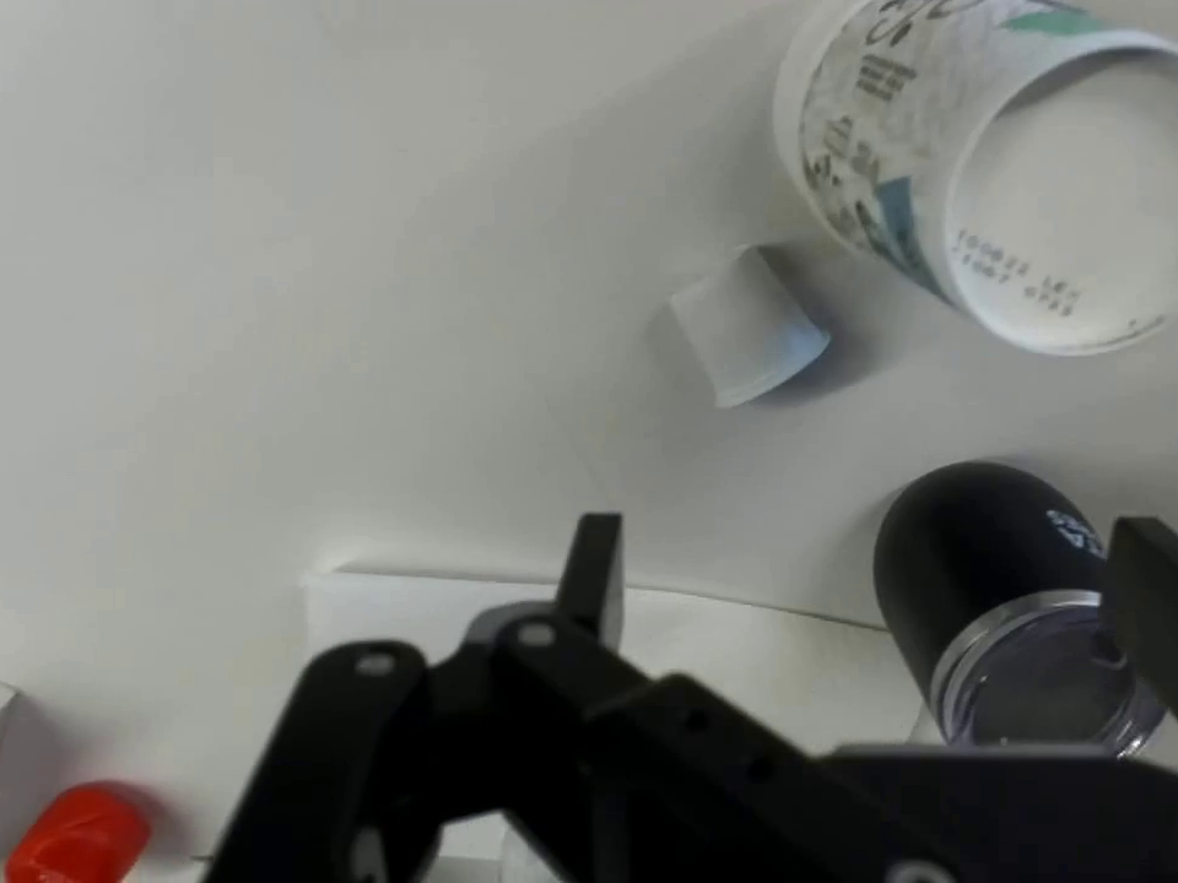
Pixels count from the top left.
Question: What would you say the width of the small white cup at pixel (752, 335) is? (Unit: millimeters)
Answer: 41 mm

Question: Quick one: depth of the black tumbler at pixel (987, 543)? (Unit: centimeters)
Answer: 33.2 cm

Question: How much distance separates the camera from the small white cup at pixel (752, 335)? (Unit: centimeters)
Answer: 31.9 cm

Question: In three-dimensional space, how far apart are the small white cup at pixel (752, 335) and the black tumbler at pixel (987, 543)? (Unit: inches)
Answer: 4.6 in

